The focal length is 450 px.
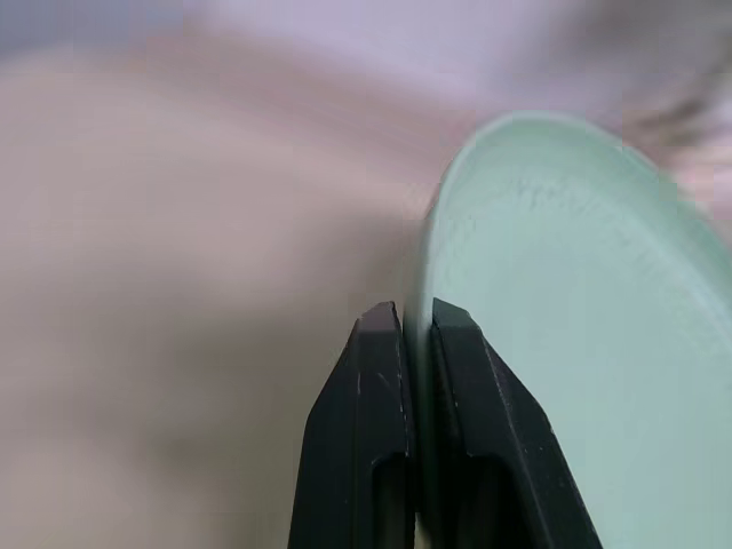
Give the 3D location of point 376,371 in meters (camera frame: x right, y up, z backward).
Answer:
(0.002, -0.015, -0.071)

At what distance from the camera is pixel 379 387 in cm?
6.8

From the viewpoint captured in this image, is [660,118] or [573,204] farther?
[660,118]

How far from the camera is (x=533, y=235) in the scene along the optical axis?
6.28 inches

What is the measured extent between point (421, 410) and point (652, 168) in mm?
174

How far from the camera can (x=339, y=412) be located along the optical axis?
66 mm

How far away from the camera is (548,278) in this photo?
0.15 meters

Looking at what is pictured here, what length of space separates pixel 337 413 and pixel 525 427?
0.088ft

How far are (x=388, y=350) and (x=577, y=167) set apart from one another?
0.14m

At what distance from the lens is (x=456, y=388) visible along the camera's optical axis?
0.221 ft

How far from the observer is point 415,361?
0.258 ft

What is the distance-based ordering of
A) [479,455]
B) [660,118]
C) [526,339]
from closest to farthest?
[479,455] → [526,339] → [660,118]

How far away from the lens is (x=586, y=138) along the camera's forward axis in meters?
0.18

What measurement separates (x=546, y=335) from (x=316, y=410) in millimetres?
99

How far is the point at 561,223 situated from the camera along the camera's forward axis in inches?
6.71

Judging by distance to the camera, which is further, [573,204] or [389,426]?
[573,204]

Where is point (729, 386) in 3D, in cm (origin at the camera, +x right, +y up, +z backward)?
(15.0, -4.5, -18.4)

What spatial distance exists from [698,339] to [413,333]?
171 millimetres

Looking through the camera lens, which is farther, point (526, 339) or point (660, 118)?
point (660, 118)

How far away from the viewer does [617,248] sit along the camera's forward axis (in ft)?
0.60

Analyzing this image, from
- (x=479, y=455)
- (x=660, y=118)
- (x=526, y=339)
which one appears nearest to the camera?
(x=479, y=455)

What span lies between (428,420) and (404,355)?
0.44 inches

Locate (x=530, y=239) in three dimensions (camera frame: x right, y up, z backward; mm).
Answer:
(57, 13, -157)
